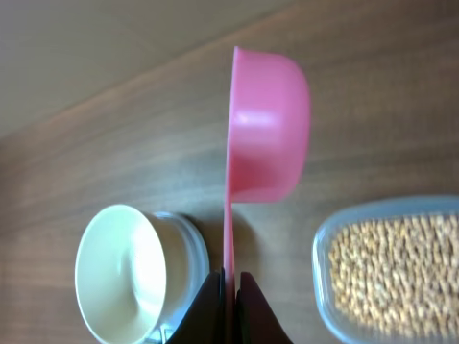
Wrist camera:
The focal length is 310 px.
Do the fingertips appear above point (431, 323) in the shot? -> Yes.
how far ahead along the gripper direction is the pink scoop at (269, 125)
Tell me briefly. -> Roughly 38 mm ahead of the tips.
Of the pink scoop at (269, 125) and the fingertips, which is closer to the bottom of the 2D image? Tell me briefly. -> The fingertips are closer to the bottom edge than the pink scoop at (269, 125).
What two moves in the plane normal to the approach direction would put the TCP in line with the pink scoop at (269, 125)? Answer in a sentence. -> Slide 14 mm right and 40 mm up.
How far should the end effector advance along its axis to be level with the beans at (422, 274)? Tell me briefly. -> Around 129 mm to go.
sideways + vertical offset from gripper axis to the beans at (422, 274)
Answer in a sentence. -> It's 158 mm right and 113 mm down.
